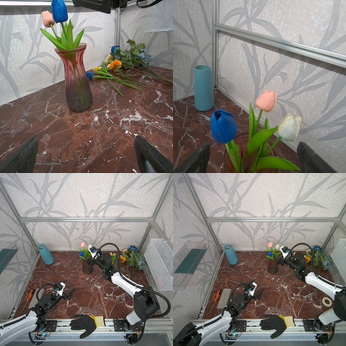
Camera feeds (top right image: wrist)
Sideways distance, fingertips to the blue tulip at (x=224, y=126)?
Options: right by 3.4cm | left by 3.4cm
left by 3.4cm
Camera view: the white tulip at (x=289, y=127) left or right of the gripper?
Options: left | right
right
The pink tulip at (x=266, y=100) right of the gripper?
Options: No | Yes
Yes
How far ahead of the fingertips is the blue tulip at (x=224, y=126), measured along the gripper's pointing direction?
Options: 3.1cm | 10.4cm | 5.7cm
3.1cm
